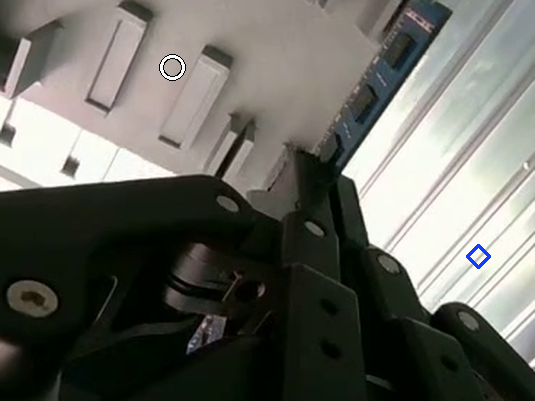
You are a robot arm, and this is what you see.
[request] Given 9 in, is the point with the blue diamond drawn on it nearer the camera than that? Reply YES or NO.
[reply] NO
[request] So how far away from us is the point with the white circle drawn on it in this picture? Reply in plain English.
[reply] Roughly 12.4 in from the viewpoint.
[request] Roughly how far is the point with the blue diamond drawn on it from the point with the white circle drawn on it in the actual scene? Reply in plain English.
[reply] It's about 9.0 in.
